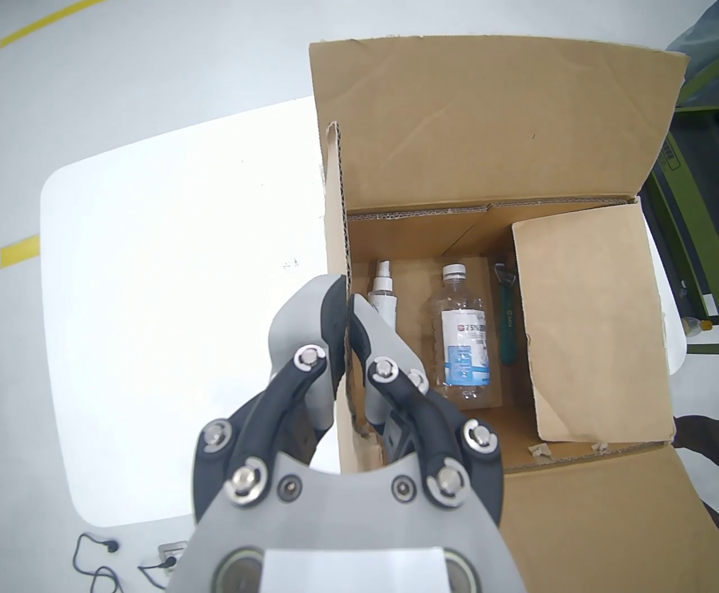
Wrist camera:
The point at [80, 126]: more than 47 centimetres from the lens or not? yep
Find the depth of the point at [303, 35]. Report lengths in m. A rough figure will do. 1.16 metres
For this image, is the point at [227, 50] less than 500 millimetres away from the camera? nope
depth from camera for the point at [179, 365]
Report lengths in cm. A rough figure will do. 37 centimetres
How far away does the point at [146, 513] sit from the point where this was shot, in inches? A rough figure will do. 14 inches
